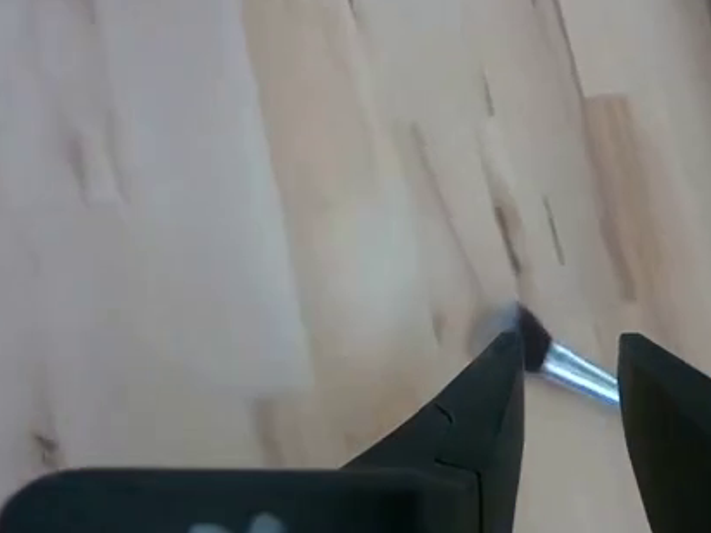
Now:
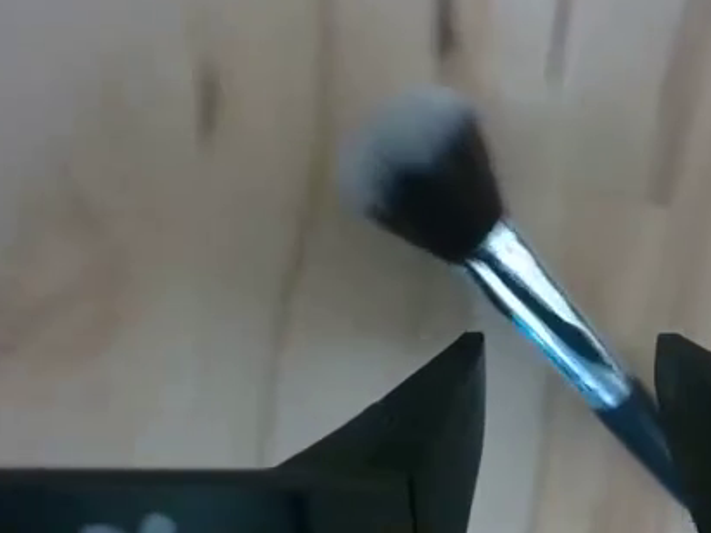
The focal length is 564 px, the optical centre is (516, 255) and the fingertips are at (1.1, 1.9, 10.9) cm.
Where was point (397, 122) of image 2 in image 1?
[506, 310]
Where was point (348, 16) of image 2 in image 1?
[479, 270]
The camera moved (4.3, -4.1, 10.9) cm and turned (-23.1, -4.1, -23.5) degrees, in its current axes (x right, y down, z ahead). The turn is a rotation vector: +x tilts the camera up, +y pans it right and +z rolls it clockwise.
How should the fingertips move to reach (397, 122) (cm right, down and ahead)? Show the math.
Match in image 1: (506, 310)
Lens distortion: small
Corrected for the turn = (506, 310) rotated by (23.1, 4.1, 23.5) degrees = (572, 83)
Disparity in x = 572 − 397 = 175 px
Pixels from centre = 572 − 516 = 56 px
Depth = (focal length × move right − pixels from centre × move ahead) ÷ disparity = (564 × 4.3 − 56 × 10.9) ÷ 175 = (2425.2 − 610.4) ÷ 175 = 1814.8 ÷ 175 = 10.4 cm
Right of the camera = (x − centre x) × depth ÷ focal length = (397 − 516) × 10.4 ÷ 564 = -2.2 cm
Down from the camera = (y − centre y) × depth ÷ focal length = (122 − 255) × 10.4 ÷ 564 = -2.5 cm
From the fingertips = (right, down, depth) − fingertips = (-2.2, -2.5, 10.4) − (1.1, 1.9, 10.9) = (-3.3, -4.4, -0.5) cm
Would the fingertips close on that exact spot? no
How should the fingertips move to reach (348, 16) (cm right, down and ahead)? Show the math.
Match in image 1: (479, 270)
Lens distortion: small
Corrected for the turn = (479, 270) rotated by (23.1, 4.1, 23.5) degrees = (563, 30)
Disparity in x = 563 − 348 = 215 px
Pixels from centre = 563 − 516 = 47 px
Depth = (focal length × move right − pixels from centre × move ahead) ÷ disparity = (564 × 4.3 − 47 × 10.9) ÷ 215 = (2425.2 − 512.3) ÷ 215 = 1912.9 ÷ 215 = 8.9 cm
Right of the camera = (x − centre x) × depth ÷ focal length = (348 − 516) × 8.9 ÷ 564 = -2.7 cm
Down from the camera = (y − centre y) × depth ÷ focal length = (16 − 255) × 8.9 ÷ 564 = -3.8 cm
From the fingertips = (right, down, depth) − fingertips = (-2.7, -3.8, 8.9) − (1.1, 1.9, 10.9) = (-3.8, -5.7, -2.0) cm
Would the fingertips close on that exact spot? no
